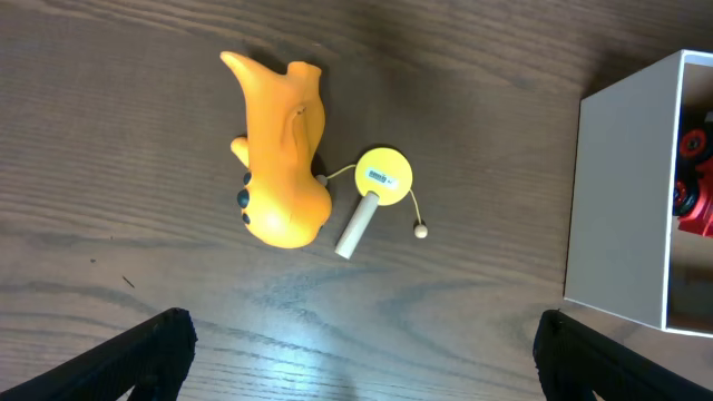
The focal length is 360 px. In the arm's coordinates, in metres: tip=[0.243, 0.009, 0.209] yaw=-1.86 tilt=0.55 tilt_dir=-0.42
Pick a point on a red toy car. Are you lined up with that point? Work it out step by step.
Red toy car: at (694, 162)
Where the gripper would land: (338, 263)
Offset right in the picture ≈ 0.279 m
Offset up in the picture ≈ 0.084 m
Picture right, in the arm's axes = (cos(yaw), sin(yaw)) = (cos(-1.86), sin(-1.86)) = (-0.285, -0.958)
Picture up, in the arm's axes = (-sin(yaw), cos(yaw)) = (0.958, -0.285)
Move = offset right × picture right + offset up × picture up = 0.279 × (-0.285, -0.958) + 0.084 × (0.958, -0.285) = (0.001, -0.291) m
New position = tip + move = (0.243, 0.009) + (0.001, -0.291) = (0.244, -0.282) m
Length of the move = √(0.001² + (-0.291)²) = 0.291 m
Lined up (within 0.02 m)? 0.291 ≥ 0.02, so no
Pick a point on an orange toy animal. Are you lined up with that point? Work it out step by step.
Orange toy animal: at (283, 198)
Where the gripper would land: (338, 263)
Offset right in the picture ≈ -0.040 m
Offset up in the picture ≈ 0.050 m
Picture right, in the arm's axes = (cos(yaw), sin(yaw)) = (cos(-1.86), sin(-1.86)) = (-0.285, -0.958)
Picture up, in the arm's axes = (-sin(yaw), cos(yaw)) = (0.958, -0.285)
Move = offset right × picture right + offset up × picture up = -0.040 × (-0.285, -0.958) + 0.050 × (0.958, -0.285) = (0.059, 0.024) m
New position = tip + move = (0.243, 0.009) + (0.059, 0.024) = (0.302, 0.033) m
Length of the move = √(0.059² + 0.024²) = 0.064 m
Lined up (within 0.02 m)? 0.064 ≥ 0.02, so no
